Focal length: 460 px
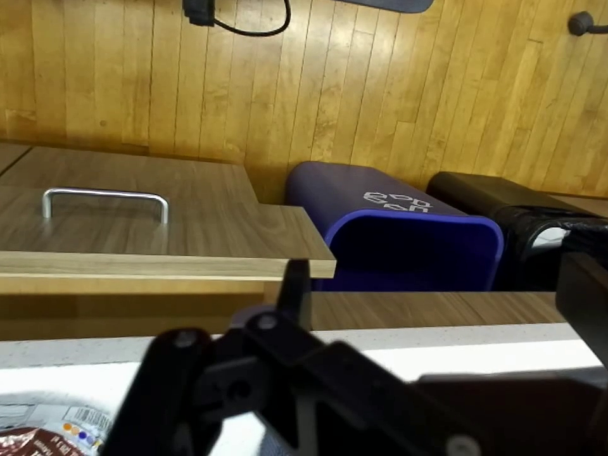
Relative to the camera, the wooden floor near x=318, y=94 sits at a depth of 1154 mm.
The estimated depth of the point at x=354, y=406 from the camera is 82 mm.
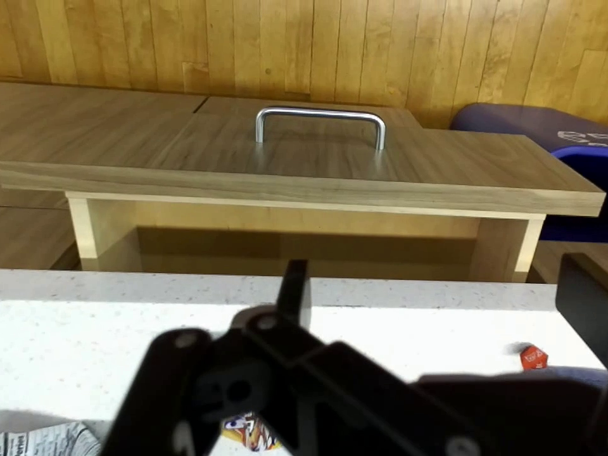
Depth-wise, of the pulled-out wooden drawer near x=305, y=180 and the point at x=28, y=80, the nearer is the pulled-out wooden drawer near x=305, y=180.
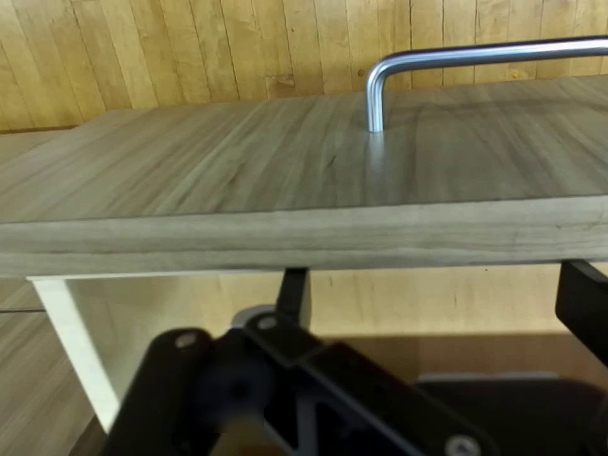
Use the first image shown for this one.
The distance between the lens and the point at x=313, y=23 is 1085 mm.
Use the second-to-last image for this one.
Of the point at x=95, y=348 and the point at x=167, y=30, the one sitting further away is the point at x=167, y=30.
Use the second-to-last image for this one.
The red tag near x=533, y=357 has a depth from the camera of 330 mm.
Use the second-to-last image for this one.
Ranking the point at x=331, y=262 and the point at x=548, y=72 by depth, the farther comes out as the point at x=548, y=72.
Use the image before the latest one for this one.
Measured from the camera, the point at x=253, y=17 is 992 mm away.
